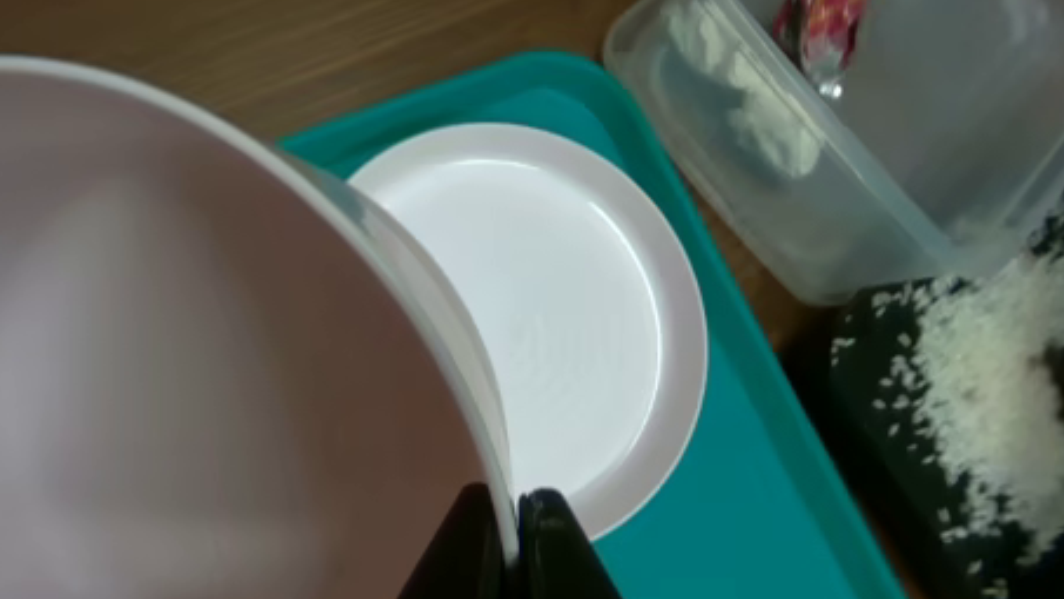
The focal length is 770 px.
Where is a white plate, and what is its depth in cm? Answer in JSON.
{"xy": [543, 233], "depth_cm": 35.6}
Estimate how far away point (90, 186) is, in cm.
11.9
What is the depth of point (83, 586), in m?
0.124
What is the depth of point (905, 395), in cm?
39.9
